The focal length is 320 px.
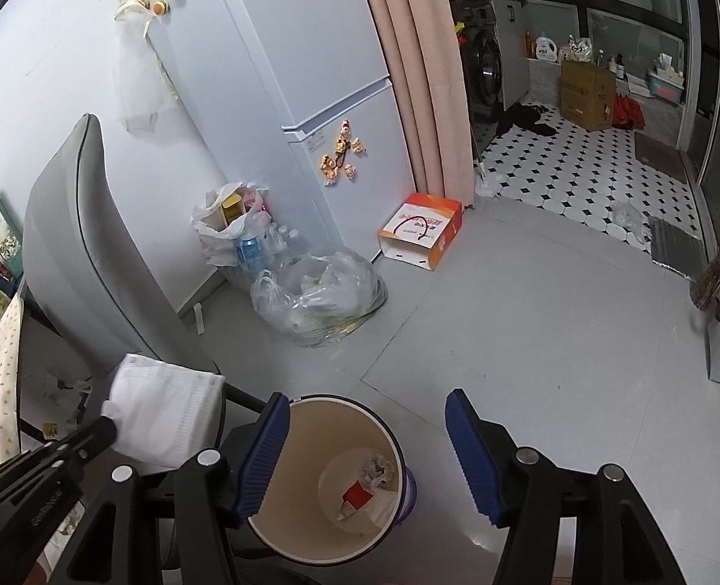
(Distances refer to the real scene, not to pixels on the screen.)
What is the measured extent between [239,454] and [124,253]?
15.40 inches

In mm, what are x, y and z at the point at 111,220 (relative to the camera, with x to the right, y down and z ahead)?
(-322, -100, 311)

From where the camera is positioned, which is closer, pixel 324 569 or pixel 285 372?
pixel 324 569

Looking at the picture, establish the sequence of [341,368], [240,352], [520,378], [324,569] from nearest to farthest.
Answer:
[324,569] < [520,378] < [341,368] < [240,352]

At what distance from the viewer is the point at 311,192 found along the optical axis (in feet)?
2.867

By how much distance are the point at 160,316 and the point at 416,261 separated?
0.875 m

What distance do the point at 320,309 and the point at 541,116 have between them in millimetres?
2063

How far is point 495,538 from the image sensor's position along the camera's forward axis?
517mm

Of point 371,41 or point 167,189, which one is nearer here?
point 371,41

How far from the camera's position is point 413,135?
1032mm

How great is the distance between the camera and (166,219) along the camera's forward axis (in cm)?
103.0

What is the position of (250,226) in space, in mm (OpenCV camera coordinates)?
(-344, -212, 942)

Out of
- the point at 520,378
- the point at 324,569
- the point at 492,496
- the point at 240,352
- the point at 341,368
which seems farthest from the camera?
the point at 240,352

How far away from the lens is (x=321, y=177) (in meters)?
0.822

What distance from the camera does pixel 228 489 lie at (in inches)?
2.37

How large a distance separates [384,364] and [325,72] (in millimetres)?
833

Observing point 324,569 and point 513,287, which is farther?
point 513,287

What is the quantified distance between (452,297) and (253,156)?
773mm

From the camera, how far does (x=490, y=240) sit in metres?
1.089

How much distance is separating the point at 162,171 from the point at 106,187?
788 millimetres

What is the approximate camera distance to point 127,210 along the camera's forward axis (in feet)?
2.922

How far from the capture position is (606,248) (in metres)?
0.924

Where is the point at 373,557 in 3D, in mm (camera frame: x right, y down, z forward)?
(30, 627, 556)
